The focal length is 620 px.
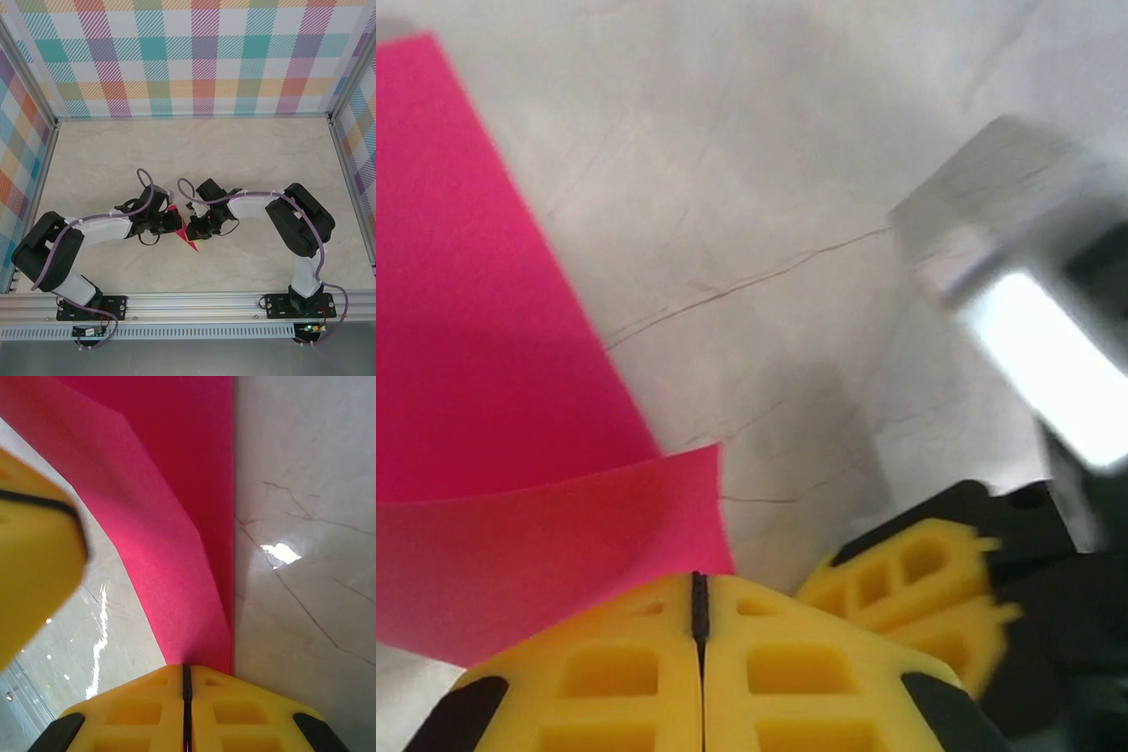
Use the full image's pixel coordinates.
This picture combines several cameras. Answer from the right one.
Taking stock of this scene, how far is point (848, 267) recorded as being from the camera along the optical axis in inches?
5.69

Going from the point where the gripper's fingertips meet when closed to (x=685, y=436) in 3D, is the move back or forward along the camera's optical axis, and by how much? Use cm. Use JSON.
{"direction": "forward", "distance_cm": 2.8}

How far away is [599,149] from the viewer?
0.103 meters

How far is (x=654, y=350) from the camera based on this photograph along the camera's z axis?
0.374 ft

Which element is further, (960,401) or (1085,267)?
(960,401)

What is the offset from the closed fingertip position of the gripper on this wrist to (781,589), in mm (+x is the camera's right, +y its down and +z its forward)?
(14, 13, 49)

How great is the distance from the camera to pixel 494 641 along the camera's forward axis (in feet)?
0.323

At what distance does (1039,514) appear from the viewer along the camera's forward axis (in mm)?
119

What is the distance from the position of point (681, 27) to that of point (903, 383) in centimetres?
9.7

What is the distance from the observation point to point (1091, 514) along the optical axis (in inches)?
4.37

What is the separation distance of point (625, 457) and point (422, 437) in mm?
36

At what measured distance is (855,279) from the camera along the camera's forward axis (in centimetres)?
14.7

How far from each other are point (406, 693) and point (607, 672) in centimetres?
4.5

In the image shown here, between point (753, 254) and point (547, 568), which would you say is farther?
point (753, 254)

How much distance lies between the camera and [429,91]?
0.279 feet

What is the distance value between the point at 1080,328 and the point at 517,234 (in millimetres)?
79

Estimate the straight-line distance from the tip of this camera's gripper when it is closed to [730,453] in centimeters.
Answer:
4.1

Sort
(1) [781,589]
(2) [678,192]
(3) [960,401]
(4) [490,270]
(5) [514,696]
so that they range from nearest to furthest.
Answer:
(5) [514,696]
(4) [490,270]
(2) [678,192]
(1) [781,589]
(3) [960,401]

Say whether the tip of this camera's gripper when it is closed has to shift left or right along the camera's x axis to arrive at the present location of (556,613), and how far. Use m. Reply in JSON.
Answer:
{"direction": "left", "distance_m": 0.027}

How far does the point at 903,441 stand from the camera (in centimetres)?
16.4

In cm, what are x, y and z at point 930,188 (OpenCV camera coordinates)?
(2.8, -3.0, 10.1)

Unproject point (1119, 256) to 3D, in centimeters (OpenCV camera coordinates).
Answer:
(3.7, -1.2, 6.5)

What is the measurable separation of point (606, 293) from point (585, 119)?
0.096ft

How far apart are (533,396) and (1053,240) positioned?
7.7 cm

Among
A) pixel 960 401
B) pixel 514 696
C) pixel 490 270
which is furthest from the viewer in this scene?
pixel 960 401

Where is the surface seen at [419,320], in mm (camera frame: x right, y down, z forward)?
(-49, -8, 87)
